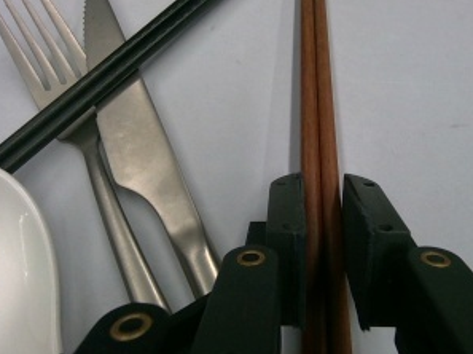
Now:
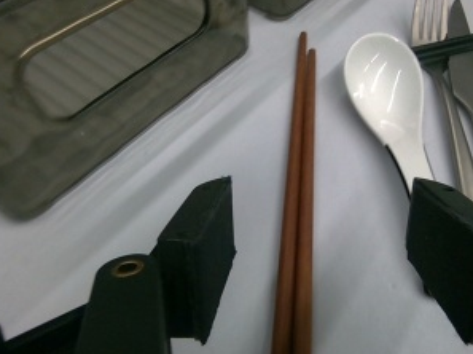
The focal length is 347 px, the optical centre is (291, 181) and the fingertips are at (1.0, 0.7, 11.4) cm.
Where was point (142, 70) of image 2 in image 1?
out of view
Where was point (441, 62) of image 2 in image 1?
[90, 124]
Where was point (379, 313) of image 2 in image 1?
out of view
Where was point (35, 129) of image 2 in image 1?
out of view
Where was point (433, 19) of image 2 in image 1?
[53, 43]
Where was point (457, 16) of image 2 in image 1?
[99, 10]
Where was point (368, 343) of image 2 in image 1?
out of view
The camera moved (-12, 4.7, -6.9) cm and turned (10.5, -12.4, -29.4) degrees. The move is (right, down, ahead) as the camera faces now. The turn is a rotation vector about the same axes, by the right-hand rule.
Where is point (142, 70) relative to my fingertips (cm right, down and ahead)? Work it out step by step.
Match in image 1: out of view, so can't triangulate
Depth ≈ 14.7 cm
Right of the camera = (x − centre x) × depth / focal length = (142 − 291) × 14.7 / 347 = -6.3 cm
Down from the camera = (y − centre y) × depth / focal length = (70 − 181) × 14.7 / 347 = -4.7 cm
Offset = (right, down, depth) − fingertips = (-6.3, -4.7, 14.7) − (1.0, 0.7, 11.4) = (-7.3, -5.4, 3.3) cm
Between the fingers? no
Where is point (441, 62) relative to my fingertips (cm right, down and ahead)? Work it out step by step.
Match in image 1: (90, 124)
Lens distortion: small
Without the rotation = (90, 124) rotated by (-10.5, 12.4, 29.4) degrees = (214, 125)
Parallax in x = 214 − 441 = -227 px
Pixels from centre = 214 − 291 = -77 px
Depth = (focal length × move right − pixels from centre × move ahead) / parallax = (347 × (-12) − (-77) × (-6.9)) / (-227) = (-4164 − 531.3) / (-227) = -4695.3 / (-227) = 20.7 cm
Right of the camera = (x − centre x) × depth / focal length = (441 − 291) × 20.7 / 347 = 8.9 cm
Down from the camera = (y − centre y) × depth / focal length = (62 − 181) × 20.7 / 347 = -7.1 cm
Offset = (right, down, depth) − fingertips = (8.9, -7.1, 20.7) − (1.0, 0.7, 11.4) = (7.9, -7.8, 9.3) cm
Between the fingers? no
